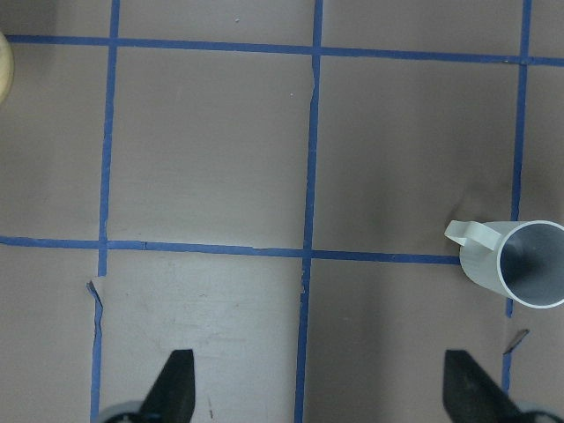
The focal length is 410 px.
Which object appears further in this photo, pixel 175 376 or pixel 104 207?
pixel 104 207

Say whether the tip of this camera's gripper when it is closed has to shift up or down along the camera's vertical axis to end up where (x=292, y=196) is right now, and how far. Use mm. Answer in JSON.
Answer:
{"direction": "up", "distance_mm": 75}

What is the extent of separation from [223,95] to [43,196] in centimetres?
24.4

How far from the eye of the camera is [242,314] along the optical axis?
1.579 ft

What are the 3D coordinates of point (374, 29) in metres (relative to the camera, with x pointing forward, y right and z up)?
(0.479, 0.104, 0.213)

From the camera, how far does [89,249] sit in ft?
1.582

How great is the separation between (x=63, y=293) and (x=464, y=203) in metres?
0.487

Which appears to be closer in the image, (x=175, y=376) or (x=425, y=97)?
(x=175, y=376)

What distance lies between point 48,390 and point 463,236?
506 millimetres

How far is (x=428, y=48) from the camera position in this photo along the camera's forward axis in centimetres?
47.8

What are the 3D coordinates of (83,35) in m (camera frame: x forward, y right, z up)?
(0.481, -0.240, 0.207)

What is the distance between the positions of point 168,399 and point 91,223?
418 mm

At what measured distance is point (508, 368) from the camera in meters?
0.480

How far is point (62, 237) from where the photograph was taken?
482 mm

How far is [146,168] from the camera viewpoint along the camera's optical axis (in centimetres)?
48.1

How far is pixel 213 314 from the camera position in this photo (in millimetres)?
482

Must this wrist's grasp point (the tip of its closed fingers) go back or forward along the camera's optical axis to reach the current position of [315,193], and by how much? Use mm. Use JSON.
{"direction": "forward", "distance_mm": 320}

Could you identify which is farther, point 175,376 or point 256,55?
point 256,55

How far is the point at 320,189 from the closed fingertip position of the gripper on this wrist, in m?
0.331

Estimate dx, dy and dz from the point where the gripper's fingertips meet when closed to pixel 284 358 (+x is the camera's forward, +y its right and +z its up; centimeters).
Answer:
(32.1, -1.4, -11.6)

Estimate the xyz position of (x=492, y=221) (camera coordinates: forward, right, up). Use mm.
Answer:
(479, 242, -13)

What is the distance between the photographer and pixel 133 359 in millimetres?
483

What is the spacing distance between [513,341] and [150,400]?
489mm

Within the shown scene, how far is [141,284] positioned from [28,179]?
0.183 meters

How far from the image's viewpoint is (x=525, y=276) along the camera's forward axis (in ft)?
1.476
